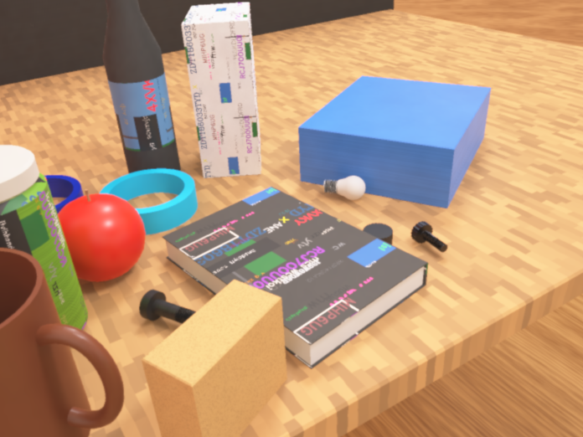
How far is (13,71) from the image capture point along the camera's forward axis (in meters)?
0.981

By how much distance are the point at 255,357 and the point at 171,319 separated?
110 millimetres

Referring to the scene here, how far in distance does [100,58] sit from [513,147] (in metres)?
0.781

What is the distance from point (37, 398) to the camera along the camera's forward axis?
0.279 m

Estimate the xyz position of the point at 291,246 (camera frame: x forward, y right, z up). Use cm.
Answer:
(45.3, 0.0, -2.3)

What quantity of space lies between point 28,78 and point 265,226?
0.740 m

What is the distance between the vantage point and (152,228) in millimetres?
520

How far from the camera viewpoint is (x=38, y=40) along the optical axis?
982 millimetres

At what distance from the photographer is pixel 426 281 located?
0.442 m

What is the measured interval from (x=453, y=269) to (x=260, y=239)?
0.162 metres

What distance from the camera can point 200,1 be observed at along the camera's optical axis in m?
1.112

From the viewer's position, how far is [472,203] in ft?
1.789

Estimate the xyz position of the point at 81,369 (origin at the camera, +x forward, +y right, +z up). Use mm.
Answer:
(376, -145, -105)

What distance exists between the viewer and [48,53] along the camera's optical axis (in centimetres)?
99.9

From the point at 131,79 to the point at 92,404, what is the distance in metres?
0.334

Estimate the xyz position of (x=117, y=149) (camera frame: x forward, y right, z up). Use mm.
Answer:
(704, -224, 89)

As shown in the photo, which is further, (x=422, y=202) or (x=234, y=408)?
(x=422, y=202)

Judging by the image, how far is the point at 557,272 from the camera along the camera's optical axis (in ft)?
1.460

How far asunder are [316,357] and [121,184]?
308mm
